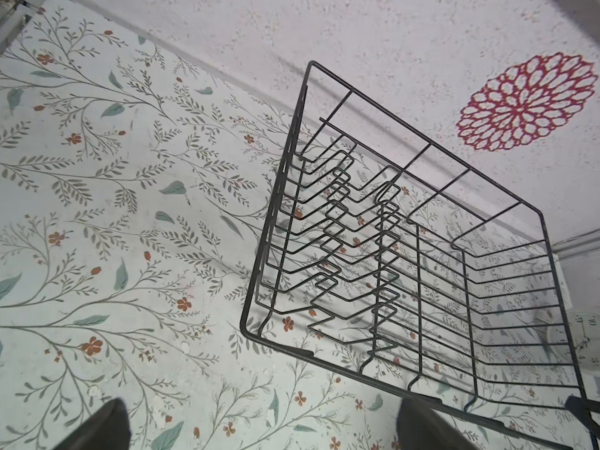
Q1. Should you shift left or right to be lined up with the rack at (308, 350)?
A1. Right.

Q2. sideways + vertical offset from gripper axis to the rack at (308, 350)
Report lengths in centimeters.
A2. 5.3cm right and 17.4cm down.

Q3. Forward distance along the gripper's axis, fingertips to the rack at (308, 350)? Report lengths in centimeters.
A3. 20.2cm.

